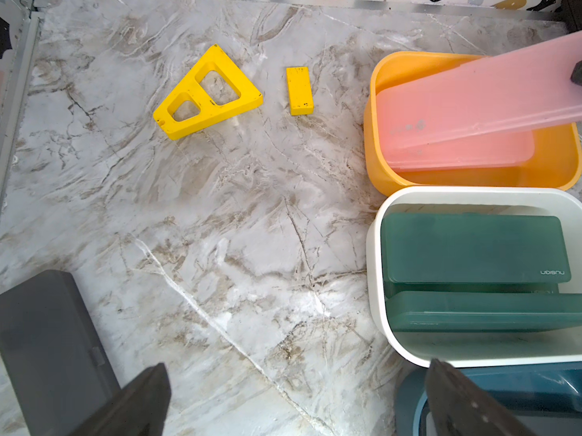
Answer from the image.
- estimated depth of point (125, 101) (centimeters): 35.5
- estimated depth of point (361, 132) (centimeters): 36.4
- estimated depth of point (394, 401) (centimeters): 28.5
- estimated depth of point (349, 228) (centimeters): 33.0
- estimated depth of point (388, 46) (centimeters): 40.2
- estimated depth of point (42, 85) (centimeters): 35.4
